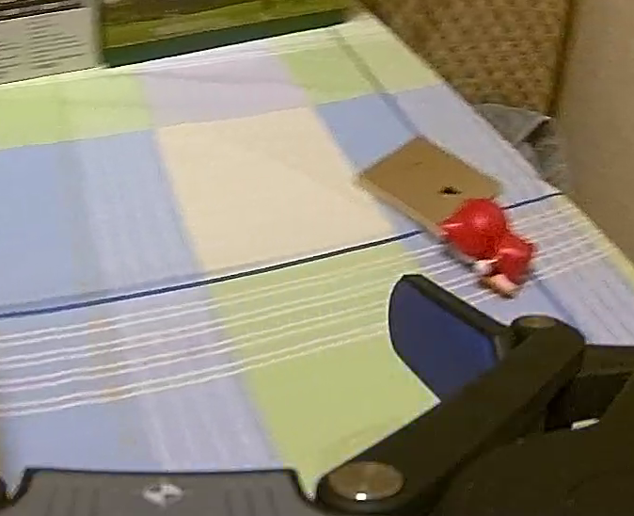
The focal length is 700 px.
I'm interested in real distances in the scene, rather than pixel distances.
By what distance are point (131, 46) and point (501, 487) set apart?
2.047 ft

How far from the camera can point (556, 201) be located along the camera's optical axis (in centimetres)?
56.0

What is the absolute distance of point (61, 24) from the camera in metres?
0.571

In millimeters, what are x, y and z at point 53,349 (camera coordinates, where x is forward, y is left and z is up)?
(397, 153, -59)

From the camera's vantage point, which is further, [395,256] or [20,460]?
[395,256]

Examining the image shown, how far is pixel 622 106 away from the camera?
1.031m

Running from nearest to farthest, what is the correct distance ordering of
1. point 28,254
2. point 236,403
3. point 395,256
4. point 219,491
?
point 219,491 → point 236,403 → point 28,254 → point 395,256

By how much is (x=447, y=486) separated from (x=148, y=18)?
2.003ft

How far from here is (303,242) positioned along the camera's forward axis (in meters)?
0.495

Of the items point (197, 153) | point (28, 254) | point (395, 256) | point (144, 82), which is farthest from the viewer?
point (144, 82)

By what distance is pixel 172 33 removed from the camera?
2.071ft

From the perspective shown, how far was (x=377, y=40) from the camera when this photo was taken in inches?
28.47

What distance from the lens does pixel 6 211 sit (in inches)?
18.49

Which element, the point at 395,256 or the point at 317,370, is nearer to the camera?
the point at 317,370

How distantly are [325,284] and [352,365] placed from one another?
0.067 m

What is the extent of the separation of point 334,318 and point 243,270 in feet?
0.229

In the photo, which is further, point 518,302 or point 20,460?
point 518,302

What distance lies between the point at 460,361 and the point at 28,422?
30.7cm

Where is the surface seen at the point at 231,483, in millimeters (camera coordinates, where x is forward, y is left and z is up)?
(66, 7, -22)

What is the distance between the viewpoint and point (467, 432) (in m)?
0.078

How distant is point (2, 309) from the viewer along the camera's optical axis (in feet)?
1.343

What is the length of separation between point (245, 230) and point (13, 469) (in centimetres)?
23.3

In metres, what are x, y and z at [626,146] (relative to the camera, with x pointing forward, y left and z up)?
(1.045, -0.504, 0.151)
